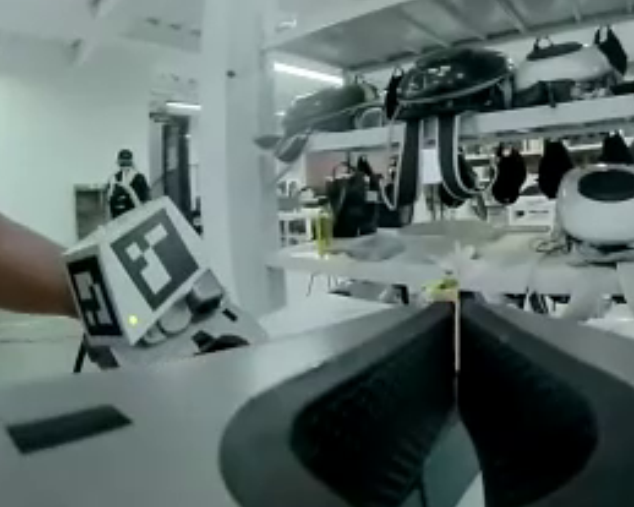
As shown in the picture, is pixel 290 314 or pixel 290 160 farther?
pixel 290 160

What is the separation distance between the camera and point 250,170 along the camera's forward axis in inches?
57.59

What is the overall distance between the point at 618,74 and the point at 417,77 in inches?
24.07

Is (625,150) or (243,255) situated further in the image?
(243,255)

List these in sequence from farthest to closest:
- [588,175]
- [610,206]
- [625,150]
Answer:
[625,150], [588,175], [610,206]

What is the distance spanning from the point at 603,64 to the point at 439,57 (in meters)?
0.468

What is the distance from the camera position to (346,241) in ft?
5.111

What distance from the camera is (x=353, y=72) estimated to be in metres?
1.716

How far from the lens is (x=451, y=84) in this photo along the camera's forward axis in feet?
2.696

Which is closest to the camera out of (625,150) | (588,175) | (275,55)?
(588,175)

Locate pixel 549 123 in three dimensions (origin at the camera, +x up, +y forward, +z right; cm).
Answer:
(27.2, 68.0, 51.2)

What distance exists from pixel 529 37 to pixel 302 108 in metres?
0.950

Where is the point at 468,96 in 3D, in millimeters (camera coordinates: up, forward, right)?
(381, 809, 364)

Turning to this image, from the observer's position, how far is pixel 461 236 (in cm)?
105.4

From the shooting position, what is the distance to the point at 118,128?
4.204m

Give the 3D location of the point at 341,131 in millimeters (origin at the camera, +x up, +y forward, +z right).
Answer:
(443, 1342, 75)

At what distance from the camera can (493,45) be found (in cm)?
119.6

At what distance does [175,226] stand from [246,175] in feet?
3.966

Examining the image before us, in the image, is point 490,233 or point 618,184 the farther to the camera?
point 490,233

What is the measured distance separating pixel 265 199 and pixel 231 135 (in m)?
0.276

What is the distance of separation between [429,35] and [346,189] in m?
0.783

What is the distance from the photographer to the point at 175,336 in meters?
0.298

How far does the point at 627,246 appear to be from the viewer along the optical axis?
26.45 inches
